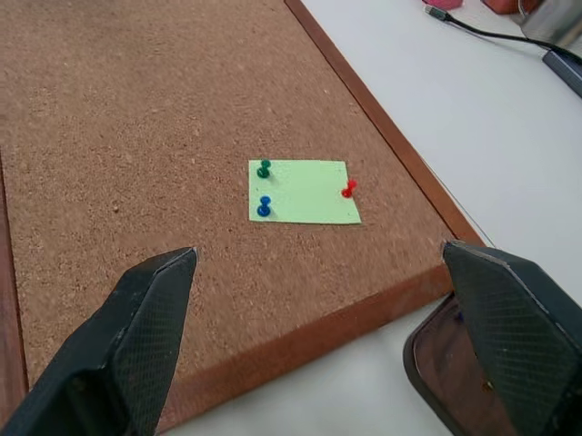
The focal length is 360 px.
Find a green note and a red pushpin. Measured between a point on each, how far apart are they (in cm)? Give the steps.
Green note: pixel (305, 193), depth ≈ 24.2 cm
Red pushpin: pixel (347, 190), depth ≈ 24.5 cm
Offset in the image plane ≈ 2.9 cm
Depth offset = 24.5 − 24.2 = 0.3 cm
Distance = √(offset in the image plane² + depth offset²) = √(2.9² + 0.3²) = 2.9 cm
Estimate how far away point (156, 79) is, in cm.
27.1
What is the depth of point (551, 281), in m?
0.07
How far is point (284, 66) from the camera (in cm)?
30.6
